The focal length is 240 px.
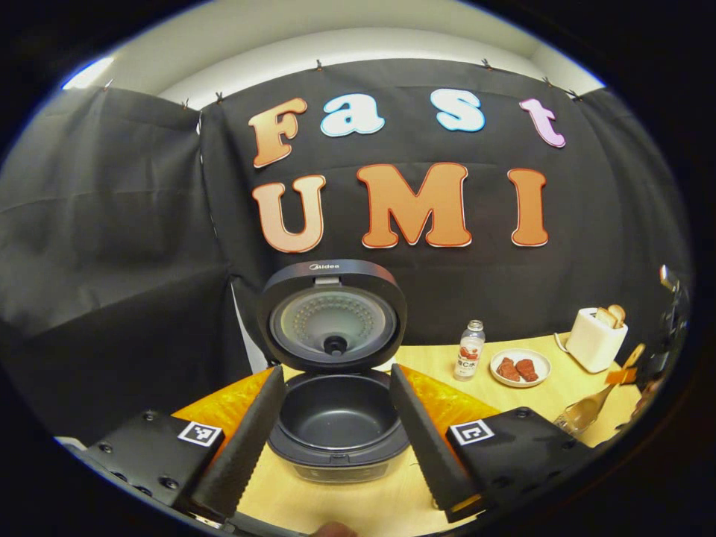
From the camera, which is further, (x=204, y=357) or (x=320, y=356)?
(x=204, y=357)

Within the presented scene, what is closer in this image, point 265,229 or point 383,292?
point 383,292

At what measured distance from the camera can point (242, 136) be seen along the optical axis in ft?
2.616

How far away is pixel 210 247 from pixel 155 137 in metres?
0.653

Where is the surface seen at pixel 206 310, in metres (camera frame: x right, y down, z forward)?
(-0.620, 0.199, 0.831)

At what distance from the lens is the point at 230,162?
86.2cm

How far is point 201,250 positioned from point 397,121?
940mm

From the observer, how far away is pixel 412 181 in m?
0.682

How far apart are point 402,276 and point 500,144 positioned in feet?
2.042

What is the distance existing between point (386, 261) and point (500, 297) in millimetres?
421

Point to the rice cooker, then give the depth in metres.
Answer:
[335,418], 0.401 metres

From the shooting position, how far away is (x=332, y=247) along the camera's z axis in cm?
81.2

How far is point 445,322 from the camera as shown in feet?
2.547

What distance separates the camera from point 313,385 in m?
0.400

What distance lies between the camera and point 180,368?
648mm

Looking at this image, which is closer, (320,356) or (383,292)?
(383,292)

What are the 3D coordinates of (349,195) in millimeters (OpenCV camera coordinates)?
(-24, -273, 748)

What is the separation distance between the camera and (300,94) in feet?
2.293
